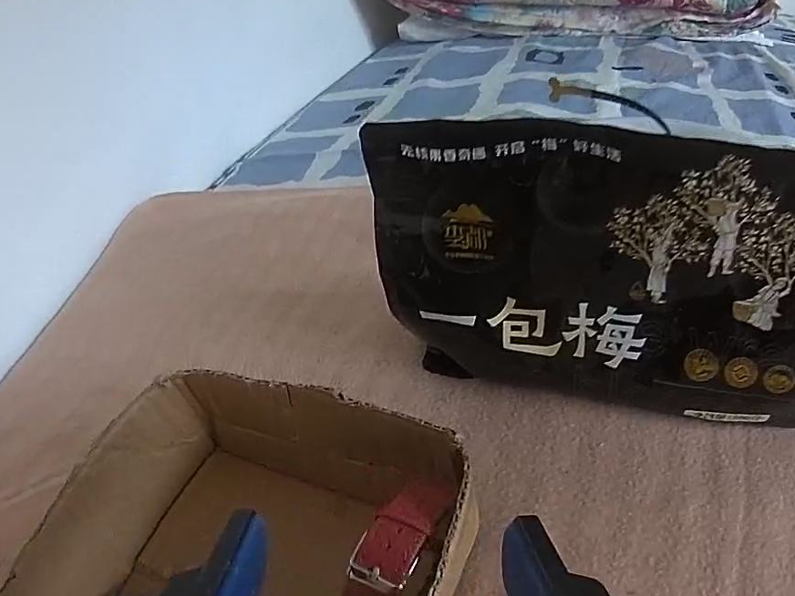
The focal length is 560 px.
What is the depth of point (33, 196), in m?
0.439
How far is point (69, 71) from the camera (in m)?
0.436
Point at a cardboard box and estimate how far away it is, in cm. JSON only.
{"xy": [202, 447], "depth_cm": 29.9}
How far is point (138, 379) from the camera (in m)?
0.375
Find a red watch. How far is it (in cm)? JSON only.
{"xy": [385, 559], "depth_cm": 17.8}
